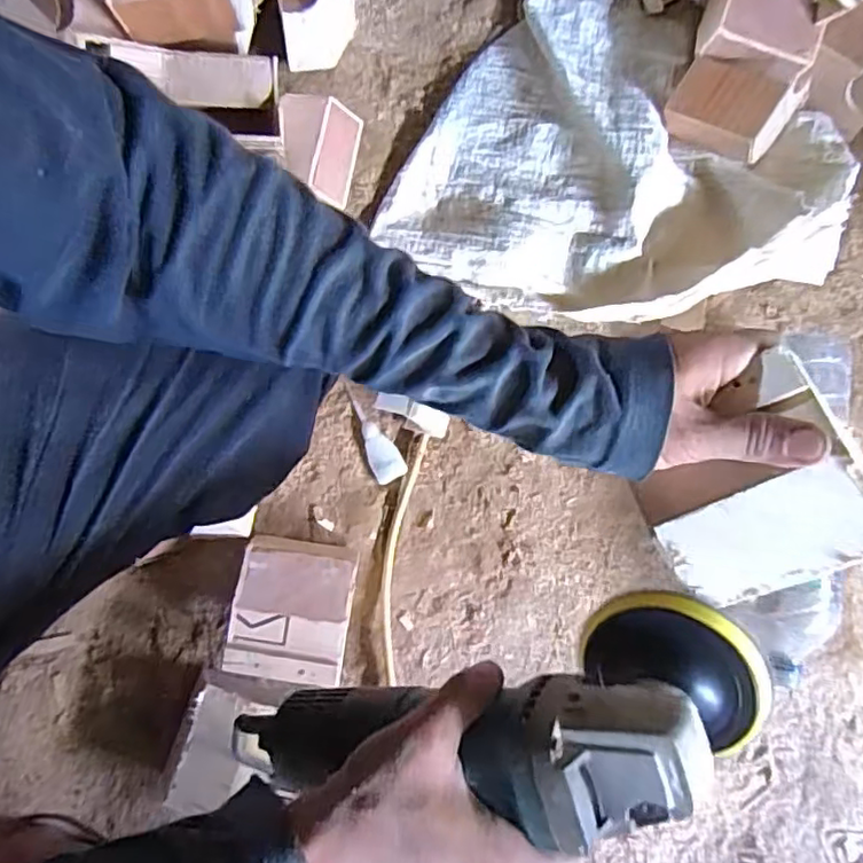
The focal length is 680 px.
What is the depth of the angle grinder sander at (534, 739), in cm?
36.1
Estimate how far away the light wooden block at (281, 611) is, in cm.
61.3
